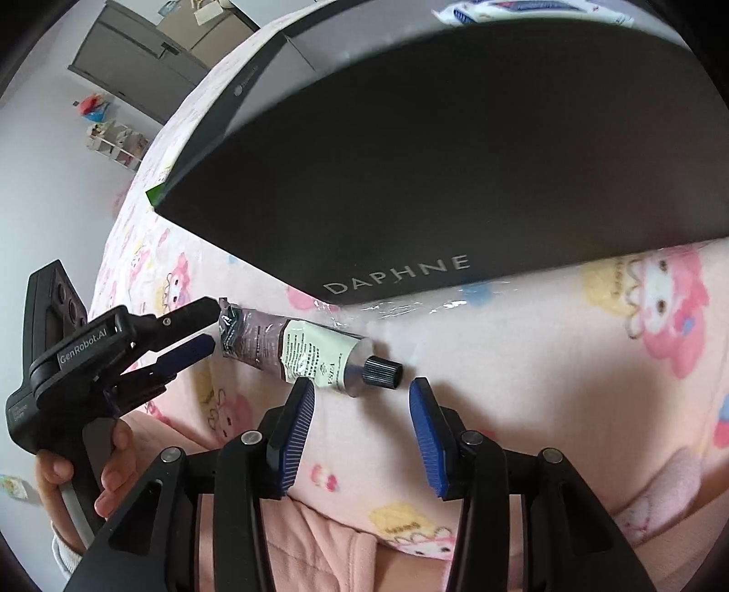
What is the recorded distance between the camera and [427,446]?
84 mm

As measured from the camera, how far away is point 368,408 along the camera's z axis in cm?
13.4

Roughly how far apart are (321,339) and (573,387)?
12.0 centimetres

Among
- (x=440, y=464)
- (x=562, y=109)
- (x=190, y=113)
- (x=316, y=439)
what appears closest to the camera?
(x=562, y=109)

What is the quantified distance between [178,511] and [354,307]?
0.405ft

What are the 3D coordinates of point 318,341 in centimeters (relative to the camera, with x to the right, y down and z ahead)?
(-2.0, 1.4, 13.1)

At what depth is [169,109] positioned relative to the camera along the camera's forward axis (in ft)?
5.256

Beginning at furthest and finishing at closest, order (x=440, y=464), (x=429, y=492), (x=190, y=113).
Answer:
(x=190, y=113) > (x=429, y=492) > (x=440, y=464)

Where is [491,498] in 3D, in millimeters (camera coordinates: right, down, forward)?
(30, 43, 49)

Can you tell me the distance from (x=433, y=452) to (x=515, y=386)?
0.058 meters

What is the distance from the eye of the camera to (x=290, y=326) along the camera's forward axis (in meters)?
0.142

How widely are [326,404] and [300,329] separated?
0.042 metres

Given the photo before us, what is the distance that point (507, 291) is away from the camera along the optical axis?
0.382 ft

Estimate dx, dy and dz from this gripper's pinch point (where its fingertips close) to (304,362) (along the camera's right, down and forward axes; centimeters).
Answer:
(-2.8, -1.2, 0.3)

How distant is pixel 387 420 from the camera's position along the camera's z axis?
129 mm

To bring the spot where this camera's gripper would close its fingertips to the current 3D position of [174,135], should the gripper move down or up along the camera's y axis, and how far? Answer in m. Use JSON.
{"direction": "up", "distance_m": 0.332}

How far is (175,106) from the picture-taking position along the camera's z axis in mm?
1595

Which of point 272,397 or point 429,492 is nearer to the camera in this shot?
point 429,492

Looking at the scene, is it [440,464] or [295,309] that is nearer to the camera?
[440,464]

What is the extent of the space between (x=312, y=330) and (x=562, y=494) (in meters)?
0.122

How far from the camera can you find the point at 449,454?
0.232 feet

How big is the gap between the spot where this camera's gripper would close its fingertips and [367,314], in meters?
0.039

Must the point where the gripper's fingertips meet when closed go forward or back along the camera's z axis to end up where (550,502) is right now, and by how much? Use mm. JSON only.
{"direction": "back", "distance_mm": 83}

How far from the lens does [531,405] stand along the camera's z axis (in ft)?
0.340

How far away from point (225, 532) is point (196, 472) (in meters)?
0.030

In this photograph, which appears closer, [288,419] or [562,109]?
[562,109]

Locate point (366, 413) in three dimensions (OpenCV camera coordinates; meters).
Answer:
(0.003, 0.050, 0.134)
